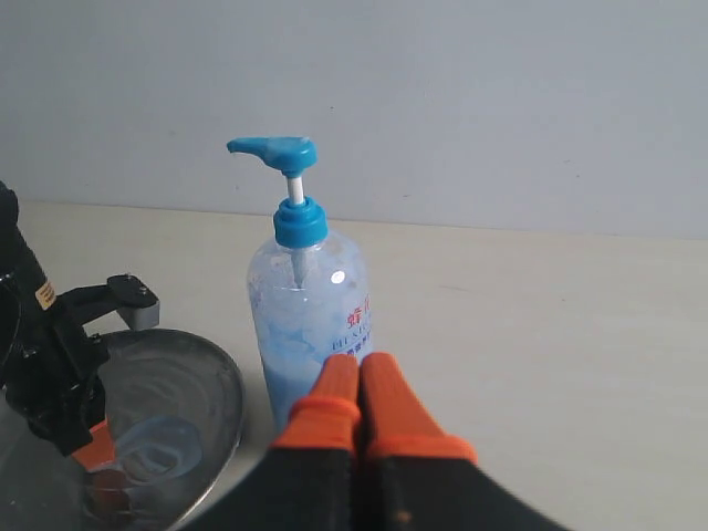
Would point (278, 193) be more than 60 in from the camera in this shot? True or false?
false

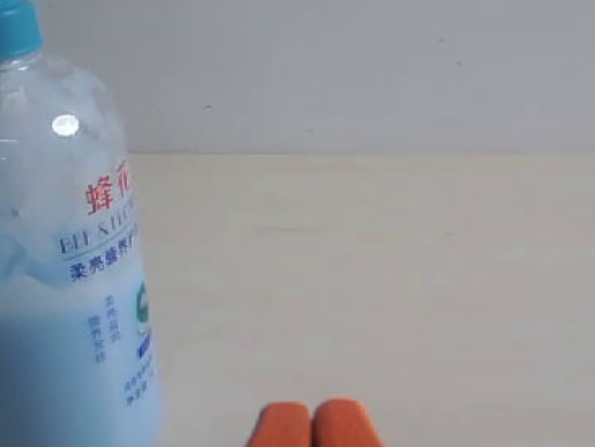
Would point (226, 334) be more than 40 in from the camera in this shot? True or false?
false

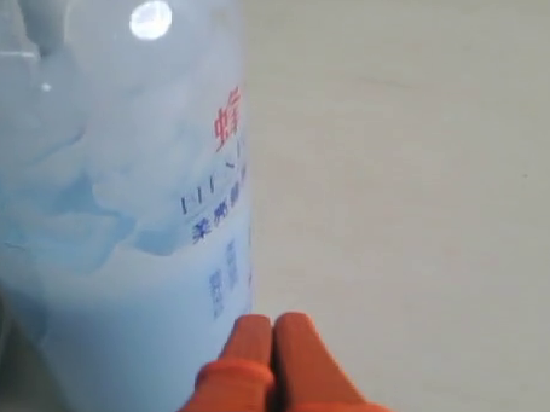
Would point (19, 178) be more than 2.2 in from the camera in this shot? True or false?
true

